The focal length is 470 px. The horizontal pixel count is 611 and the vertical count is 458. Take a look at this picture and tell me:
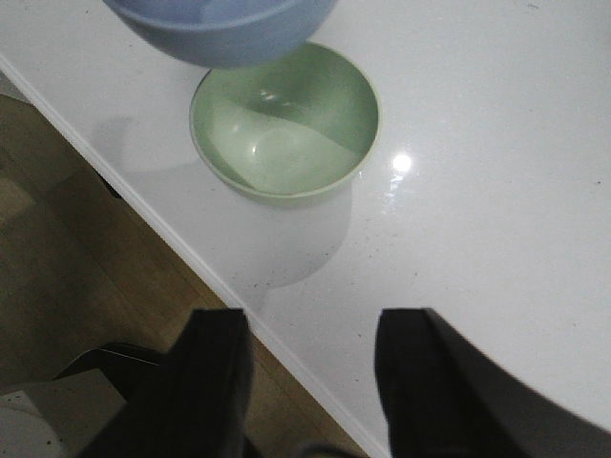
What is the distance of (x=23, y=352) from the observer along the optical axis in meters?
1.020

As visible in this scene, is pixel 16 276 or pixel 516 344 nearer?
pixel 516 344

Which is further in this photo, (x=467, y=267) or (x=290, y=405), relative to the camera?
(x=290, y=405)

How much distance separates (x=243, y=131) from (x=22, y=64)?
219 millimetres

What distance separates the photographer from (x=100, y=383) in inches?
32.36

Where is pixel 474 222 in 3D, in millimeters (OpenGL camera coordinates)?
(131, -4, -358)

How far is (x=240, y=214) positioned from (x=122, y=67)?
7.08 inches

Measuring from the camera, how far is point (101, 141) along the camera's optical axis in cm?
38.4

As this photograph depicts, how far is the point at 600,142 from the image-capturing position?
39.0 cm

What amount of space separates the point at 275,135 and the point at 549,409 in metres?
0.315

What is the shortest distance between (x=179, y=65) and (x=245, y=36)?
0.739 feet

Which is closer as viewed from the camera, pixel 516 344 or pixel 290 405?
pixel 516 344

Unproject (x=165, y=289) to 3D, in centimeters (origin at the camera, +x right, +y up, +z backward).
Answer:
(-31.4, -16.4, -108.1)

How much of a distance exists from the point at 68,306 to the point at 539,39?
40.86 inches

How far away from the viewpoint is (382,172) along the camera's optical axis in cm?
37.5

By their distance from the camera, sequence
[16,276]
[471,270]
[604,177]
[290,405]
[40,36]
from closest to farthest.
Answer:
[471,270], [604,177], [40,36], [290,405], [16,276]

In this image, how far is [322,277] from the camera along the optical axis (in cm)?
33.9

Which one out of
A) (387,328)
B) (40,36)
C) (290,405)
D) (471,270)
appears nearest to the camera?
(387,328)

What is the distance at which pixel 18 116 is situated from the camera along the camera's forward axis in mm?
1262

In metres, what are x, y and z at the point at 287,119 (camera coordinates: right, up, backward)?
(-0.012, 0.077, -0.371)

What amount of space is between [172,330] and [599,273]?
890mm

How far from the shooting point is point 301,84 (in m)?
0.366

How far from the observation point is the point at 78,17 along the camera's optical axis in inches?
17.31
